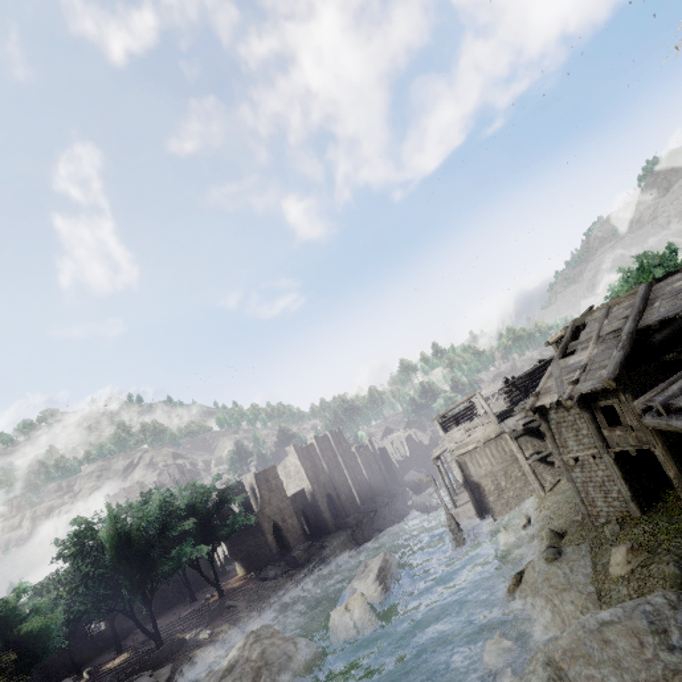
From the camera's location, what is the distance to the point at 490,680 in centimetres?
1443

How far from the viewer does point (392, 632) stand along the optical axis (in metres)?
23.0

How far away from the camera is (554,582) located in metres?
16.8

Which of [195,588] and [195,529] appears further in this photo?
[195,588]

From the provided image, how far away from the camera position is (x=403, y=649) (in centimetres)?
2052

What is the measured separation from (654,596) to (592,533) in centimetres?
1146

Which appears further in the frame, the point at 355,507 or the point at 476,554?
the point at 355,507

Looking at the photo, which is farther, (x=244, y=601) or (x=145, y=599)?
(x=244, y=601)

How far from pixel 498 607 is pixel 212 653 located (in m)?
22.4

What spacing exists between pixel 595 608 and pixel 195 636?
30968 millimetres

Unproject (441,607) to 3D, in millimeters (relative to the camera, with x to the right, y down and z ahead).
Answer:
(5694, 15132, 22825)

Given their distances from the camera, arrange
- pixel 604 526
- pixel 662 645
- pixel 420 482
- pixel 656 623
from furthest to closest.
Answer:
pixel 420 482
pixel 604 526
pixel 656 623
pixel 662 645

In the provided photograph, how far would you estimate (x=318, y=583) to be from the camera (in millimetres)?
37979

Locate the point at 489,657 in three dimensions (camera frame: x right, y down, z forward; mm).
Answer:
(5622, 12050, 15128)

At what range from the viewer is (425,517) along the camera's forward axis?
47266 millimetres

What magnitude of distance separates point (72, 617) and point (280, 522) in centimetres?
2197

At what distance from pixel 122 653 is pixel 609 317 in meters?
44.8

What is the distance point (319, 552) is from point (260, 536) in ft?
23.5

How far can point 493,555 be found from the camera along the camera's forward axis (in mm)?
25799

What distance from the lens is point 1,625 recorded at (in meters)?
25.4

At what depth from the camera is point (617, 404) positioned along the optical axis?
17.3 m

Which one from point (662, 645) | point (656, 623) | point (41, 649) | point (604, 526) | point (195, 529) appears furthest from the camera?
point (195, 529)

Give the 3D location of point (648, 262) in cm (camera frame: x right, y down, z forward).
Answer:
(2614, -644, 3561)
